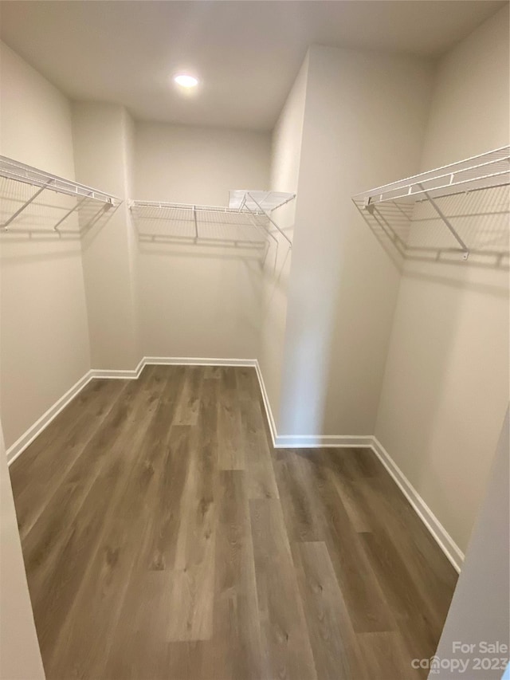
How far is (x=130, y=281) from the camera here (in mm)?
3141

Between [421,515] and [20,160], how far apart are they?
322 cm

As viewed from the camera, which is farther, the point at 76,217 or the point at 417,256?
the point at 76,217

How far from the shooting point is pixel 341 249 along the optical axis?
6.77ft

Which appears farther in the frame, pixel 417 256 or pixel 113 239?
pixel 113 239

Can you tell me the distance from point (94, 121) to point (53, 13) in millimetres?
1210

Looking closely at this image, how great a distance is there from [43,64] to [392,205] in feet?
7.92

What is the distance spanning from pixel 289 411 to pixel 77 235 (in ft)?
7.81

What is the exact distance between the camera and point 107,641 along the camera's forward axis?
3.96 feet

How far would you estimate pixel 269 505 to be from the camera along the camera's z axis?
6.15 feet

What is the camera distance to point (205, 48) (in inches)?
72.3

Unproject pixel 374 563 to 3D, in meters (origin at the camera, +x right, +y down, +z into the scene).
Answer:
(0.57, 1.06, 1.57)

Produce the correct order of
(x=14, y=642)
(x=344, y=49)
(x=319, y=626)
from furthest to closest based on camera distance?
(x=344, y=49), (x=319, y=626), (x=14, y=642)

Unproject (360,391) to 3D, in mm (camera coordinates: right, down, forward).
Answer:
(756, 365, 2363)

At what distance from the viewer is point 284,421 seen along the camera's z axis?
7.82 feet

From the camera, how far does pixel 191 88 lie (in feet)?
7.75

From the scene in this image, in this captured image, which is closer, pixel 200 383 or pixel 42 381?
pixel 42 381

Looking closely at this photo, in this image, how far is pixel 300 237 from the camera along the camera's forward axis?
2.03m

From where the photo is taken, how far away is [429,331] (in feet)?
6.05

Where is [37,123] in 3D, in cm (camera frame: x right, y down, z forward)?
(-150, -150, 228)

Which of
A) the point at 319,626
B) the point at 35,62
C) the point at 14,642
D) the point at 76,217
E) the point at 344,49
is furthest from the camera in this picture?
the point at 76,217

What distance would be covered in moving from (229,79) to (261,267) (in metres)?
1.70

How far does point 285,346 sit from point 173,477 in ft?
3.59
